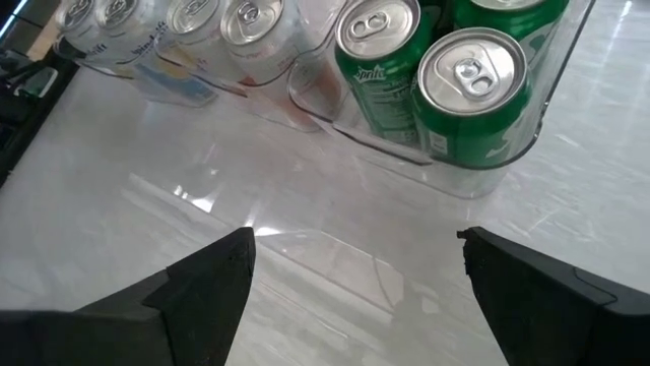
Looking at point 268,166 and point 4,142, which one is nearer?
point 268,166

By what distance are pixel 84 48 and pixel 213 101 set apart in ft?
0.458

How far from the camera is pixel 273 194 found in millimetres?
350

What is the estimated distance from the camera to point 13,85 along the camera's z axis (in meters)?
0.534

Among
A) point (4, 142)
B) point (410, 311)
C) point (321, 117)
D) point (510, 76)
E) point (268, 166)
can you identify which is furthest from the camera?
point (4, 142)

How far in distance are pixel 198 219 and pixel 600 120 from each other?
0.394m

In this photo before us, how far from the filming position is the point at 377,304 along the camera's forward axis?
0.283 meters

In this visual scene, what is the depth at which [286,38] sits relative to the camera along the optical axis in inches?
9.68

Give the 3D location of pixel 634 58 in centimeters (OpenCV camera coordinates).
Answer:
(24.8, -10.3, 27.1)

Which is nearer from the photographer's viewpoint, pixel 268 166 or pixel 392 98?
pixel 392 98

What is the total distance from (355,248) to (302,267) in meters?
0.056

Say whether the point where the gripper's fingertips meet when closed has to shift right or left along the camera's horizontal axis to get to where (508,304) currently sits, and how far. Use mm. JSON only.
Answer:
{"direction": "right", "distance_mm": 34}

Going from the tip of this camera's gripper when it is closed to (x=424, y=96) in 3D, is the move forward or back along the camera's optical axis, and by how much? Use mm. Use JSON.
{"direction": "forward", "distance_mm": 75}

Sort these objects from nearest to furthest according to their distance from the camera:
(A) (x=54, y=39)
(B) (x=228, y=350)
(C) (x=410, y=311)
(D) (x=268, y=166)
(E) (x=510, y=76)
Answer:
(B) (x=228, y=350)
(E) (x=510, y=76)
(C) (x=410, y=311)
(D) (x=268, y=166)
(A) (x=54, y=39)

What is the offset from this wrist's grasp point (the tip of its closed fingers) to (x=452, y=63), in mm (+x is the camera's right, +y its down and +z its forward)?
(57, -86, 76)

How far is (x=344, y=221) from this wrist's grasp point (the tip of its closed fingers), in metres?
0.206

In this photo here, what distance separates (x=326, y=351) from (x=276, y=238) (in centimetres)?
11.4

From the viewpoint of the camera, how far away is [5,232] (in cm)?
49.0

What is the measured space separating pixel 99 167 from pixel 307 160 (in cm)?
32.1

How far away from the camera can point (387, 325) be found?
0.902 ft

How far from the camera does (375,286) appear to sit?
0.944ft

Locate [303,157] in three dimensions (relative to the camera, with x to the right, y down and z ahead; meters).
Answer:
(-0.030, -0.029, 0.351)

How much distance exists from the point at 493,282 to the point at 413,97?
0.132m

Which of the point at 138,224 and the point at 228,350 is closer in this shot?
the point at 228,350

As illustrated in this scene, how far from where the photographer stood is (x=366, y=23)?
211 mm

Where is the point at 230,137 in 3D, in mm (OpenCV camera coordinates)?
(-121, -55, 394)

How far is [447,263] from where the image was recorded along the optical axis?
27.4 cm
